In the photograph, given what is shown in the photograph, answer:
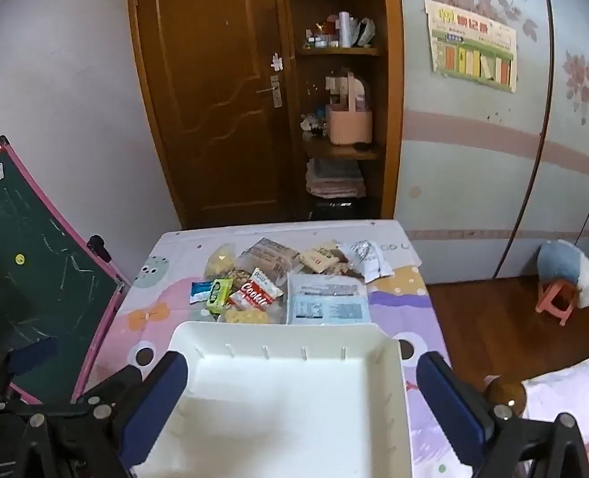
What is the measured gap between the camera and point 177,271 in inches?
23.83

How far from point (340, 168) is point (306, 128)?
0.28 m

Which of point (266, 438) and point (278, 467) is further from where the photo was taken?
point (266, 438)

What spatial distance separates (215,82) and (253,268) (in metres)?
1.32

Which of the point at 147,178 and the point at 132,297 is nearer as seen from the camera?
the point at 132,297

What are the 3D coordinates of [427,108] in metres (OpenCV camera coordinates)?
(0.468, -0.485, 0.822)

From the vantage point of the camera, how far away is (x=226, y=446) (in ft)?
0.94

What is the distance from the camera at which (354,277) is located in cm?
49.6

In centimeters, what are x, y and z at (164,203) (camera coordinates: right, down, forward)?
(-85.7, -25.3, 166.7)

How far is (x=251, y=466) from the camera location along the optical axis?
10.29 inches

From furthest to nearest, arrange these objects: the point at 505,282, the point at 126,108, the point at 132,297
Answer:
the point at 505,282
the point at 126,108
the point at 132,297

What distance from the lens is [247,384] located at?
367mm

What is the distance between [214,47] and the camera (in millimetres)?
1200

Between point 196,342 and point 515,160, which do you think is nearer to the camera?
point 196,342

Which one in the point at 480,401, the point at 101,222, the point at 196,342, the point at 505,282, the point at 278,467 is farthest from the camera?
the point at 505,282

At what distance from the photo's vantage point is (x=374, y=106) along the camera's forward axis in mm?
954

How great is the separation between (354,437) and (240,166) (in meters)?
1.61

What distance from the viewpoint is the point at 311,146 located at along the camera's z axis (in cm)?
112.7

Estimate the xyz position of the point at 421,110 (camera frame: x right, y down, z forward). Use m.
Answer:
(0.444, -0.475, 0.828)

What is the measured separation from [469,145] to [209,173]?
1.47 metres

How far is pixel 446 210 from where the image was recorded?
1.07 metres

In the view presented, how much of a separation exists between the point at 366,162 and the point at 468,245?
0.66 meters

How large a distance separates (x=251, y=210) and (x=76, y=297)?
1345 mm
